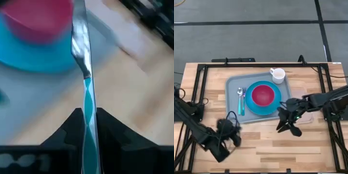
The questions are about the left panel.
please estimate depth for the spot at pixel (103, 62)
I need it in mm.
It's about 385 millimetres away.
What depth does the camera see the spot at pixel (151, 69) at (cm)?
About 44.9 centimetres from the camera.
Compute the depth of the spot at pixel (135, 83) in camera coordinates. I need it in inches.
Looks like 15.5 inches.
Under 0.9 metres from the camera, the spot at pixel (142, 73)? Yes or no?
yes
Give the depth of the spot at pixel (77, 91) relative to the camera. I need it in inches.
It's about 12.3 inches away.
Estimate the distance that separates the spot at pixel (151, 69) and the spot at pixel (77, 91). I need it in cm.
It comes to 24.8 centimetres.
